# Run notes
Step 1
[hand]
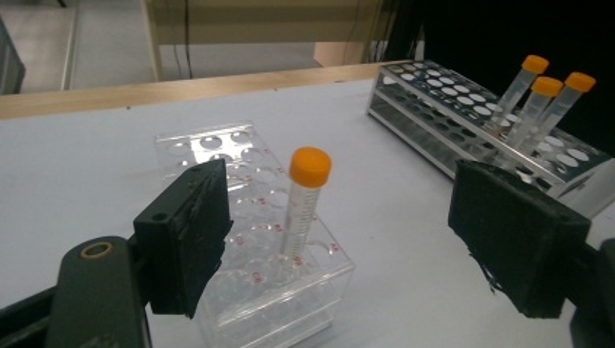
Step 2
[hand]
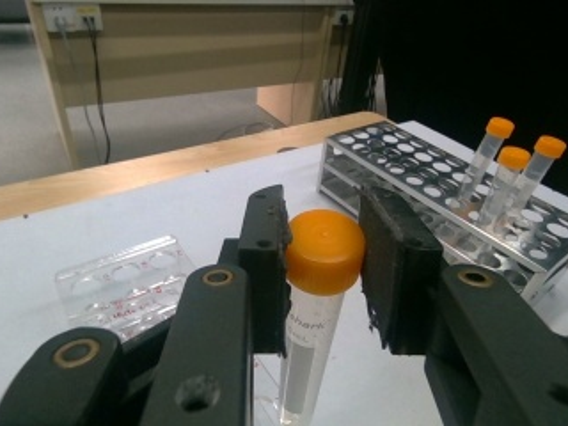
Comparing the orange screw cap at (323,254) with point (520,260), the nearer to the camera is the orange screw cap at (323,254).
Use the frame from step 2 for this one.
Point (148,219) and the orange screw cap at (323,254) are 33.2 centimeters apart.
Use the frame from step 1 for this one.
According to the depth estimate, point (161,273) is 6.6 centimeters from the camera.
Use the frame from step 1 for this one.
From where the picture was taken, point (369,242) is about 27.8 centimeters away.
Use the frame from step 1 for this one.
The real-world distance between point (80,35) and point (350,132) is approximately 258.0 centimeters.
